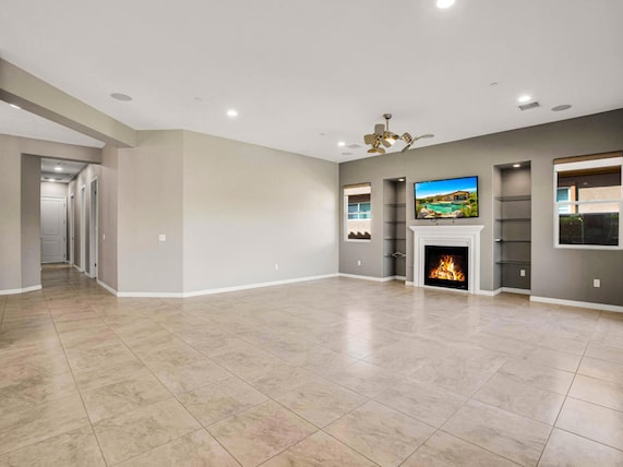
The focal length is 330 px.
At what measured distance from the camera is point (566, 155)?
5.36m

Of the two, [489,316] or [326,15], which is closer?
[326,15]

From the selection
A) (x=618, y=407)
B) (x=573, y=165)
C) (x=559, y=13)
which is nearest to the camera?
(x=618, y=407)

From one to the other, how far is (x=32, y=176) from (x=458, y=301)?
359 inches

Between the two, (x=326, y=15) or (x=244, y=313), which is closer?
(x=326, y=15)

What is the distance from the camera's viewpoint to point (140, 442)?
78.7 inches

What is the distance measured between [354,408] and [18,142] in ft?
26.8

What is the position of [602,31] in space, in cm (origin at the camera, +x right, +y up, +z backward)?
(269, 187, -297)

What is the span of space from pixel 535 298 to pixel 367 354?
4124 mm

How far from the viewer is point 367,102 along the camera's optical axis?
15.6 ft

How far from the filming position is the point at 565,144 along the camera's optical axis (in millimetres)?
5379

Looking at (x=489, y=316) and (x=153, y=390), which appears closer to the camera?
(x=153, y=390)

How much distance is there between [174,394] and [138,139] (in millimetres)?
5174

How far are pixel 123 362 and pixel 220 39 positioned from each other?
3235 mm

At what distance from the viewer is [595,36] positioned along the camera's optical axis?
3.05 meters

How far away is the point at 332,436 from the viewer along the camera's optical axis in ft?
6.56

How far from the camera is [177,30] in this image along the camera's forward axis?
312 centimetres

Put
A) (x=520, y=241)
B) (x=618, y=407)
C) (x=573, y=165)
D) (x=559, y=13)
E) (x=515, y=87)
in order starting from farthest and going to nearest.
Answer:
(x=520, y=241), (x=573, y=165), (x=515, y=87), (x=559, y=13), (x=618, y=407)

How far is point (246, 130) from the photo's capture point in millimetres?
6192

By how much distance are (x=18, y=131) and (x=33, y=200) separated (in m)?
1.66

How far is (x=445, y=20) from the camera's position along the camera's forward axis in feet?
9.45

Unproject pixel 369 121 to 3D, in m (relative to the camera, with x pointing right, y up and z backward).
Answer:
(0.98, 1.89, -5.58)

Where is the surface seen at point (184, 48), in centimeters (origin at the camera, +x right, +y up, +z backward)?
(-128, 188, -343)
